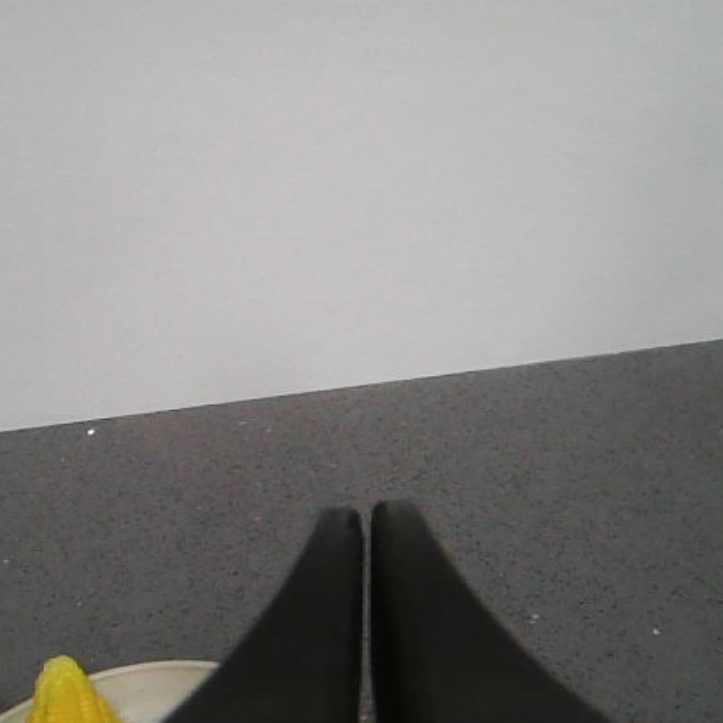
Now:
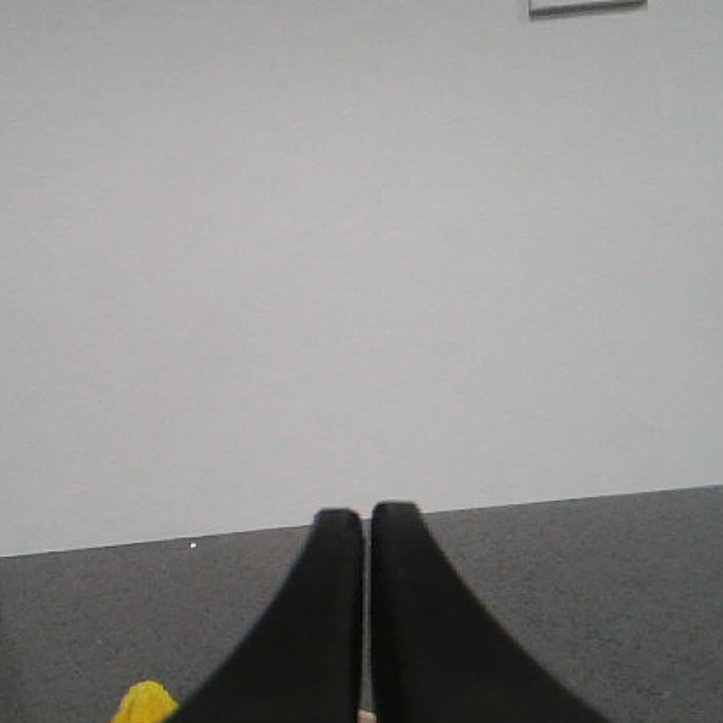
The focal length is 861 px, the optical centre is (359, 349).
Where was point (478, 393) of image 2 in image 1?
[374, 273]
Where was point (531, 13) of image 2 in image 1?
out of view
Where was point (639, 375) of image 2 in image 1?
[533, 252]
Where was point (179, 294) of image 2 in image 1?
[49, 178]
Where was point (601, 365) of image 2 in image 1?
[496, 243]
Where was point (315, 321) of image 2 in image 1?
[203, 204]
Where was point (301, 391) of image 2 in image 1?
[192, 276]
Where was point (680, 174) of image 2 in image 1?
[589, 43]
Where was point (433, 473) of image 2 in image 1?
[329, 351]
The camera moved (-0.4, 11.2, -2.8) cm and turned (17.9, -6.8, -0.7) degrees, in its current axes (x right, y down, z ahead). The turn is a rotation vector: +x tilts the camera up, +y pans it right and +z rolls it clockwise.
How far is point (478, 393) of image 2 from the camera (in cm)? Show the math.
In image 1: (374, 273)
Lens distortion: small
With the camera's turn undone = (374, 273) rotated by (-17.9, 6.8, 0.7) degrees = (478, 547)
Shift in y = 547 - 393 = 154 px
Pixels from centre = 547 - 349 = 198 px
Depth = (focal length · move down - pixels from centre · move ahead) / shift = (861 · 11.2 - 198 · (-2.8)) / 154 = (9643.2 - (-554.4)) / 154 = 10197.6 / 154 = 66.2 cm
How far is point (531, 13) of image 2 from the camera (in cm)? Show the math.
In image 1: out of view, so can't triangulate
Depth ≈ 63.3 cm
